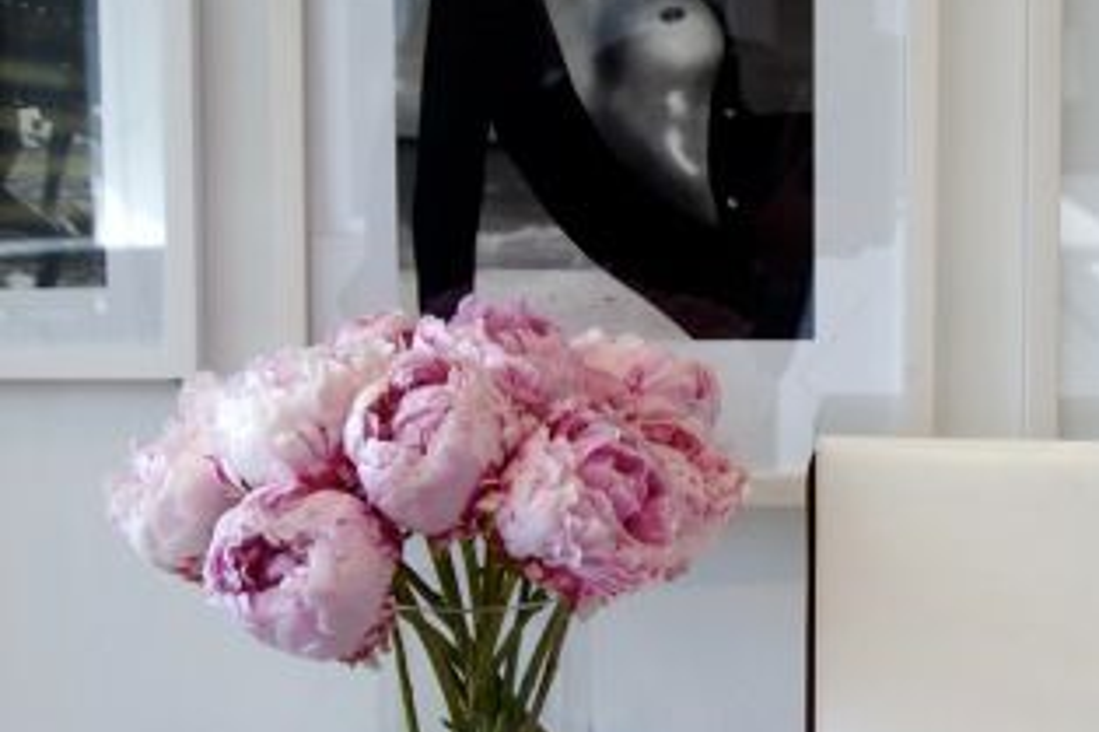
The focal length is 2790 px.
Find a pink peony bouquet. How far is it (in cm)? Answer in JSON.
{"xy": [439, 523], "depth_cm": 137.1}
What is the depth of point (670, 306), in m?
1.644
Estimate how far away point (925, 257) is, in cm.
163.0
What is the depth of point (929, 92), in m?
1.624
